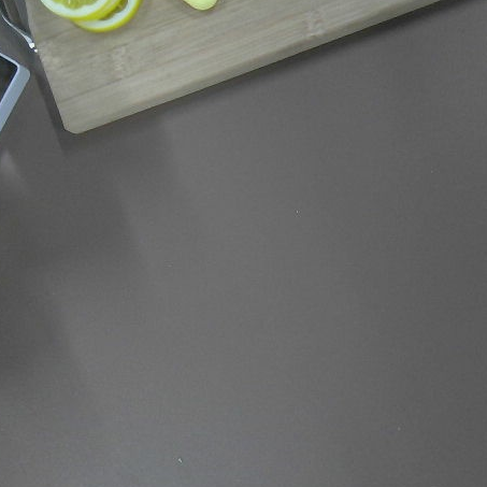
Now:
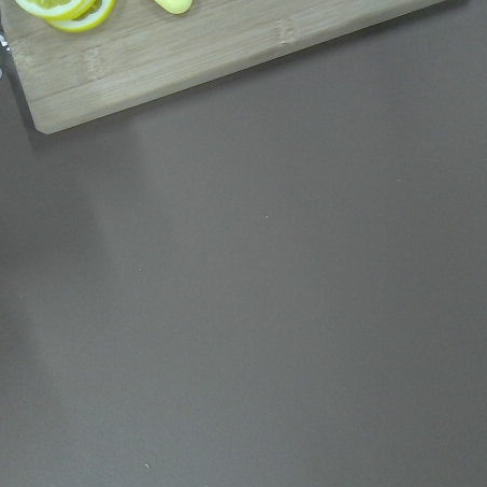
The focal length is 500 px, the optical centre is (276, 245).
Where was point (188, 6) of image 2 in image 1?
[214, 2]
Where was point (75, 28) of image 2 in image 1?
[102, 28]
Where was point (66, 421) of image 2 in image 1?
[99, 418]
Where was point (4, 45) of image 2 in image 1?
[32, 47]
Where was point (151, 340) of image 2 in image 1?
[181, 337]
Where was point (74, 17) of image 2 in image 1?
[100, 17]
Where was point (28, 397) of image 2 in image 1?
[62, 394]
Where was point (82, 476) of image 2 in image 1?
[116, 472]
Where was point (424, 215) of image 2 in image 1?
[455, 208]
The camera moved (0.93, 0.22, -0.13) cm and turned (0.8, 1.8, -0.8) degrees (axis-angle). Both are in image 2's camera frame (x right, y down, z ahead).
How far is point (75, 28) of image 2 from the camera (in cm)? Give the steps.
In image 1: (102, 28)
Lens distortion: small
Without the rotation = (102, 28) rotated by (-0.8, -1.8, 0.8) degrees = (88, 31)
Shift in x = 88 - 75 = 13 px
Pixels from centre = 88 - 276 = -188 px
Depth = (focal length * move right - pixels from centre * move ahead) / shift = (500 * 0.93 - (-188) * (-0.13)) / 13 = (465 - 24.44) / 13 = 440.56 / 13 = 33.9 cm
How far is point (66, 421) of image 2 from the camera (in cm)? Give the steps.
In image 1: (99, 418)
Lens distortion: small
Without the rotation = (99, 418) rotated by (-0.8, -1.8, 0.8) degrees = (78, 425)
Shift in x = 78 - 66 = 12 px
Pixels from centre = 78 - 276 = -198 px
Depth = (focal length * move right - pixels from centre * move ahead) / shift = (500 * 0.93 - (-198) * (-0.13)) / 12 = (465 - 25.74) / 12 = 439.26 / 12 = 36.6 cm
